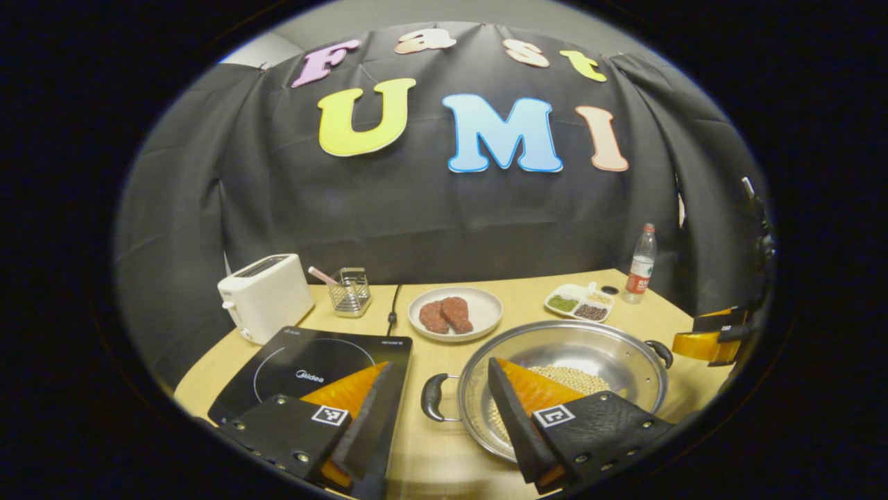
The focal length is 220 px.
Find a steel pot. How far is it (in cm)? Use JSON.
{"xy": [587, 346], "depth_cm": 28.0}
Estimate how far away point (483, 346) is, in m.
0.28
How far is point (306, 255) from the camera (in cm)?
68.6
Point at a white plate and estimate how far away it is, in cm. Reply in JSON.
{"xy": [485, 306], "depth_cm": 52.8}
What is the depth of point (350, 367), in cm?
27.5
